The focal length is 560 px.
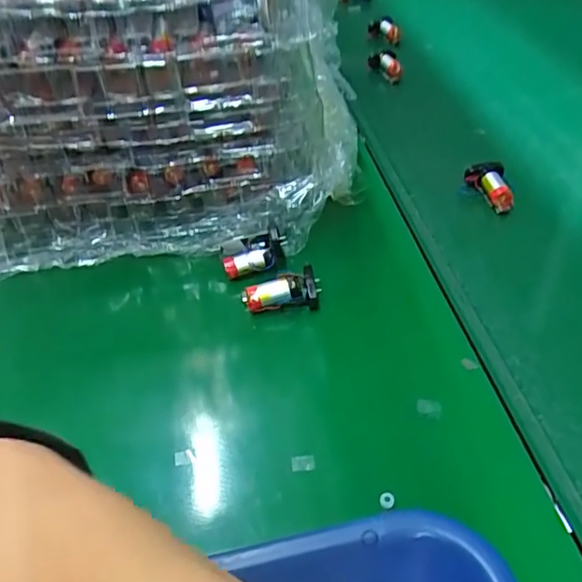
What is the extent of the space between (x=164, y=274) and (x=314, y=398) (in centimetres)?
26.2

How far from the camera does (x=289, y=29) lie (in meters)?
0.339

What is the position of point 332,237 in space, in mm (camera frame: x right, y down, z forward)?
(39, -50, 517)

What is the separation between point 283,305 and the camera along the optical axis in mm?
384

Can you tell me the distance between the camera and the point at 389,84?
2.180 ft

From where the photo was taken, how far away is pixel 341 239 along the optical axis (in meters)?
0.520

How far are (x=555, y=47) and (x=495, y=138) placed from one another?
336 millimetres

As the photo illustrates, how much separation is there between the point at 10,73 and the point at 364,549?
308 mm

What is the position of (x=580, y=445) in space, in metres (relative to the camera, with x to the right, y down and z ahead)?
(0.161, 0.085, 0.308)

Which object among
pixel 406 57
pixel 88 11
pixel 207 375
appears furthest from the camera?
pixel 406 57

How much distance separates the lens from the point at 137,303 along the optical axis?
0.455 meters

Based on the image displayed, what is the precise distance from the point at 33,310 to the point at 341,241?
27.2 cm

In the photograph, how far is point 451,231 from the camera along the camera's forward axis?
0.460 metres

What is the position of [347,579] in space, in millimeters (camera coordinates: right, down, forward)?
(25, 129, 249)

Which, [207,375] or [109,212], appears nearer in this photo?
[109,212]

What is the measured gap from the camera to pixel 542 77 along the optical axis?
69.0 cm

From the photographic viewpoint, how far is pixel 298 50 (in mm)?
326

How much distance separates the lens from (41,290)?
43.1cm

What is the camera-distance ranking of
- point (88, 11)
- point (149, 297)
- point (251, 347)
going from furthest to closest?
point (251, 347) > point (149, 297) > point (88, 11)

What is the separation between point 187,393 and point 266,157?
0.248 m

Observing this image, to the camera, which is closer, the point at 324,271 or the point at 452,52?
the point at 324,271

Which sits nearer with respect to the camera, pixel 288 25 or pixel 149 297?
pixel 288 25

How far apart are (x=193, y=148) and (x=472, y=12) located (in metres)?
0.578
